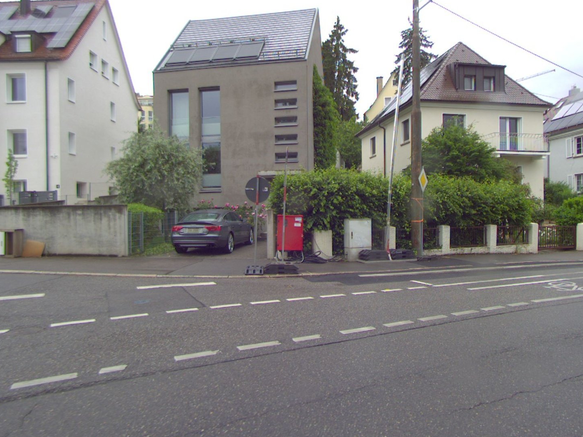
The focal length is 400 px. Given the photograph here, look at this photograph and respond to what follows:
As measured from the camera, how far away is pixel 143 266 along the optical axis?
32.6ft

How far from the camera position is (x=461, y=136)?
62.0ft

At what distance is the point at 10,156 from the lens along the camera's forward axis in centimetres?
2039

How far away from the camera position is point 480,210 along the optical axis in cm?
1467

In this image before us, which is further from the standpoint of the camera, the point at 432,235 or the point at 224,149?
the point at 224,149

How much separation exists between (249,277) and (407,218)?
662 cm

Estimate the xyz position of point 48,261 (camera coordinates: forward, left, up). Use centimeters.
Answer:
(1049, 632, -108)

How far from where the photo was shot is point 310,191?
1157 centimetres

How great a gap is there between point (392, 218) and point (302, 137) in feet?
23.9

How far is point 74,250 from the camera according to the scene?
1224 cm

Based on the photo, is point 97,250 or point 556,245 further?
point 556,245

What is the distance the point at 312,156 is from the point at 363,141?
42.4ft

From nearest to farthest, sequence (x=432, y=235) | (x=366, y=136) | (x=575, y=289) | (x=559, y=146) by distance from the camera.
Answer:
(x=575, y=289) < (x=432, y=235) < (x=366, y=136) < (x=559, y=146)

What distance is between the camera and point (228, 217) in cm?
1256

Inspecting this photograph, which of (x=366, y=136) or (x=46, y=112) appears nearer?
(x=46, y=112)

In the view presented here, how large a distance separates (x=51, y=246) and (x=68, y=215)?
1093mm

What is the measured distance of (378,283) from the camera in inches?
328

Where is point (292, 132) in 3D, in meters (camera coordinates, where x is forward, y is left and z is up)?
(18.98, -0.06, 3.94)

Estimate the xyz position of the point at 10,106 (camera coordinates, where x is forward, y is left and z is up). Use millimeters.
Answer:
(22662, 15795, 6069)

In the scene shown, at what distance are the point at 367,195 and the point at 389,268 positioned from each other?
313 centimetres

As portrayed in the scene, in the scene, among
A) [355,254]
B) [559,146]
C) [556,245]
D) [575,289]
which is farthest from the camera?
[559,146]

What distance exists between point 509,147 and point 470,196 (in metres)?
12.3

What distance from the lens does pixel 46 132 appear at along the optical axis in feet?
73.9
